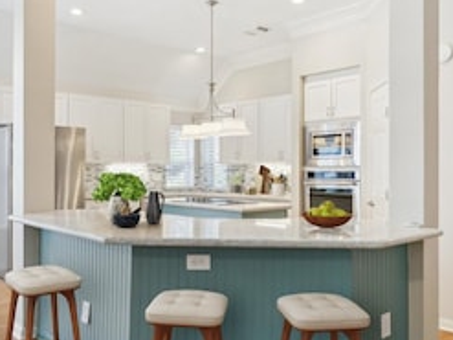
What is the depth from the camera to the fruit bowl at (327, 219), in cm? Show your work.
Edges: (302, 216), (350, 220)
True span parallel to the image plane ~ 28.4 cm
Apparent span = sqrt((350 - 302)**2 + (220 - 216)**2) = 48 px
Focal length ~ 510 px
Distance from the camera = focal length * true span / apparent span = 510 * 28.4 / 48 = 301.8 cm
